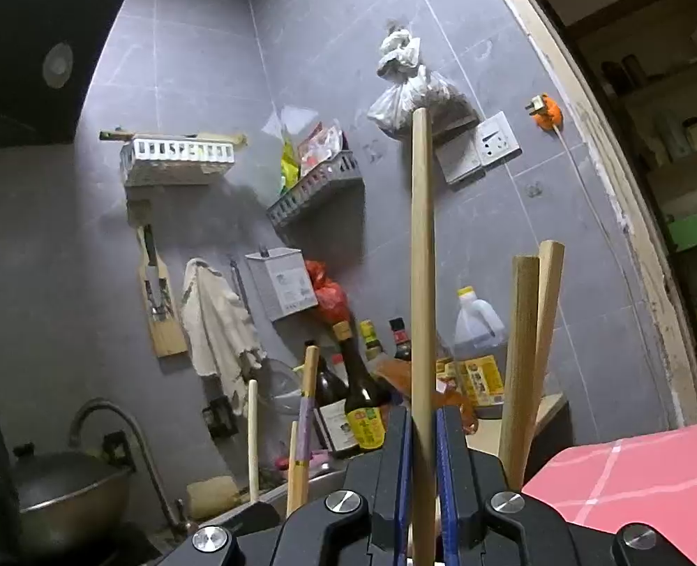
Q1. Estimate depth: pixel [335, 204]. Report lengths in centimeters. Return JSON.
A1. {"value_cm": 109.6}

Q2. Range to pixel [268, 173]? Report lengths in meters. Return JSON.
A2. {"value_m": 1.166}

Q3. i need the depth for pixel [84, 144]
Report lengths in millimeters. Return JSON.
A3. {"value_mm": 822}

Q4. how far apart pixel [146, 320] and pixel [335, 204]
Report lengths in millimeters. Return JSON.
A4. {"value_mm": 548}

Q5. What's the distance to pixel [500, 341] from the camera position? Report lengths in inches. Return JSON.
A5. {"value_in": 28.3}

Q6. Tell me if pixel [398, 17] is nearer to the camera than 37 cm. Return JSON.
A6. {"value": false}

